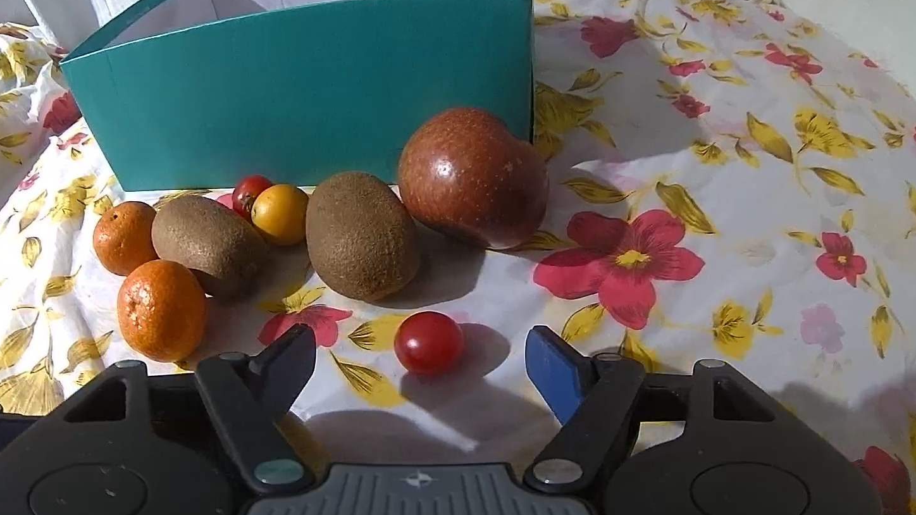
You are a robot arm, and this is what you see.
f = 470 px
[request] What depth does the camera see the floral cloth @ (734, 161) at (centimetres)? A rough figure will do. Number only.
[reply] 25
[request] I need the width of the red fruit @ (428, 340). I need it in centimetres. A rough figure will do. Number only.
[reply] 3
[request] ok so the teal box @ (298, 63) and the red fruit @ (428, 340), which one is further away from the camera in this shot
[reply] teal box
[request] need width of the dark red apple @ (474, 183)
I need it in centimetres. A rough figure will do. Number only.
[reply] 7
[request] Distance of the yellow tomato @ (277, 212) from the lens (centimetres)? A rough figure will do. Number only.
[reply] 22
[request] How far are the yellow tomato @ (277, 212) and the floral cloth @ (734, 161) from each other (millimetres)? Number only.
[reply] 271
